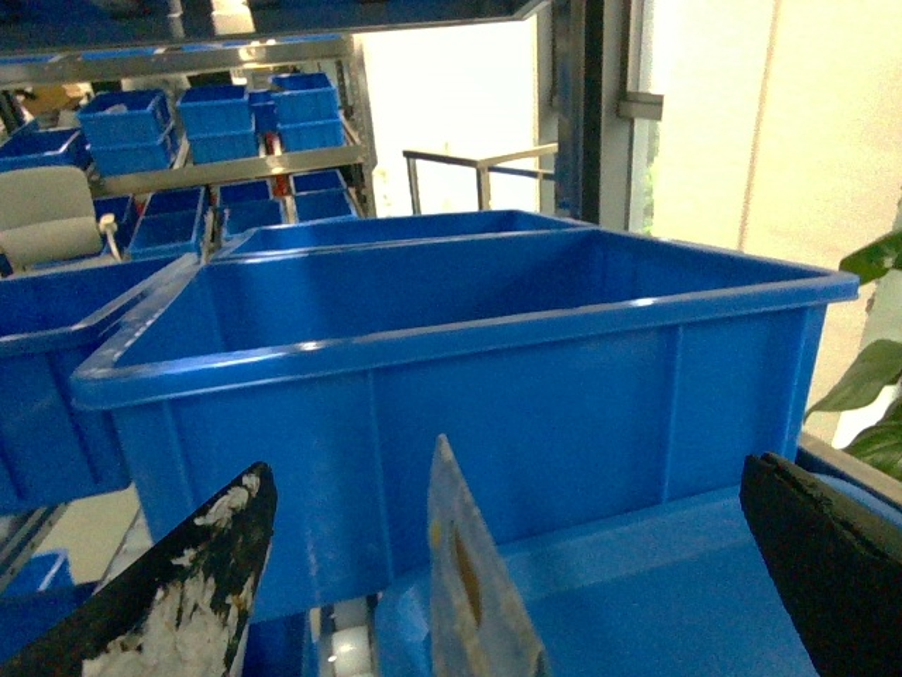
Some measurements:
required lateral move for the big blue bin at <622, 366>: Right.
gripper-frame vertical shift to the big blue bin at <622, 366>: 0.116 m down.
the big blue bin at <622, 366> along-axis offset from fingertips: 0.220 m.
